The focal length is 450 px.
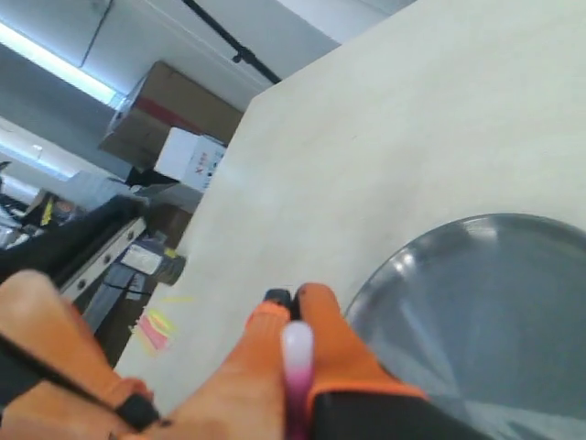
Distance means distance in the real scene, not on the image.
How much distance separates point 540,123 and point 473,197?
0.262ft

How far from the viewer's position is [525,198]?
34.7 cm

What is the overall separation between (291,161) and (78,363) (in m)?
0.54

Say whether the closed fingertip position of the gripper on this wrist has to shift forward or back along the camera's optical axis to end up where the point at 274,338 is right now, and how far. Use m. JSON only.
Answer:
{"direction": "back", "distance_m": 0.031}

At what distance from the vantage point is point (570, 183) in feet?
1.07

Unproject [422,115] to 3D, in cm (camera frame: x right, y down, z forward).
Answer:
(14.5, -9.3, 50.2)

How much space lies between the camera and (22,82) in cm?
312.0

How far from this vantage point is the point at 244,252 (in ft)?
2.19

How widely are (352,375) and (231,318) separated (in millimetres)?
540

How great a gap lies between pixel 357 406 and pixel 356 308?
339mm

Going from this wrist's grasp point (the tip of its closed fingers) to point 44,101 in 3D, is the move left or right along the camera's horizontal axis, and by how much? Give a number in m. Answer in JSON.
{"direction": "left", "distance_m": 1.729}

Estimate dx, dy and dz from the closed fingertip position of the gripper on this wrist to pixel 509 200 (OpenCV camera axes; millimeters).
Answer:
(169, -33, 236)

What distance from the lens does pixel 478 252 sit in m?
0.35

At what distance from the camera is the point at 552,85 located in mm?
388

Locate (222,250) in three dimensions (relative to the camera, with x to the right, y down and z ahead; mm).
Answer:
(-111, 82, 728)

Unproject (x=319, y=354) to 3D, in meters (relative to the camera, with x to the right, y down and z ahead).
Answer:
(0.005, 0.029, 0.085)

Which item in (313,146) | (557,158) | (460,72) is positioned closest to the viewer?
(557,158)

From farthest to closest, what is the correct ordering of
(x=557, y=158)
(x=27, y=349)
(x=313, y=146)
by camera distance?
(x=313, y=146) → (x=557, y=158) → (x=27, y=349)

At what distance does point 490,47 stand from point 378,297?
29.0 centimetres

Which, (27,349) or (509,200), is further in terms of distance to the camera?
(509,200)

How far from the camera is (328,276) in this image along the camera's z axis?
481mm

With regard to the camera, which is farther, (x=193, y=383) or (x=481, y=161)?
(x=193, y=383)

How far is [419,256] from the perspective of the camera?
0.38m

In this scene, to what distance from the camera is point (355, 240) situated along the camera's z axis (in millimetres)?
475

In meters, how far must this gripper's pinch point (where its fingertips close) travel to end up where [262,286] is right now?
0.46

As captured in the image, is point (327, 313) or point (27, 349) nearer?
point (327, 313)

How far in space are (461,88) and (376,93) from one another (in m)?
0.15
